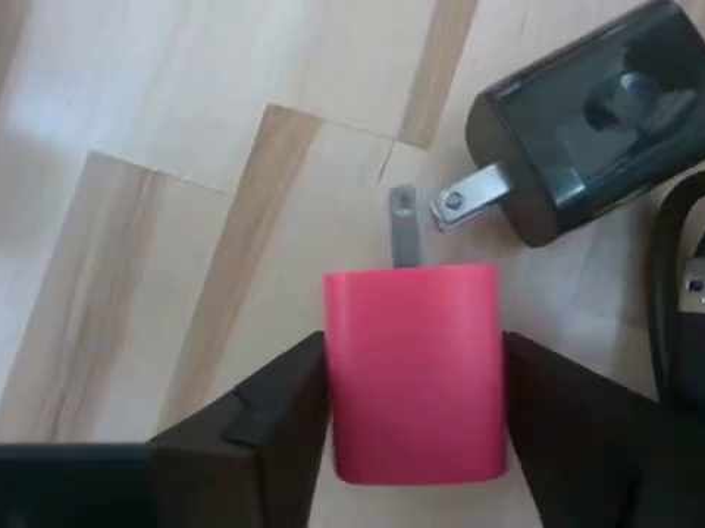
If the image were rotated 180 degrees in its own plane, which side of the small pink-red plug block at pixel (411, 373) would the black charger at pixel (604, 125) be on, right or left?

Left

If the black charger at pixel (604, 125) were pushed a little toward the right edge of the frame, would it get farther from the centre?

Yes

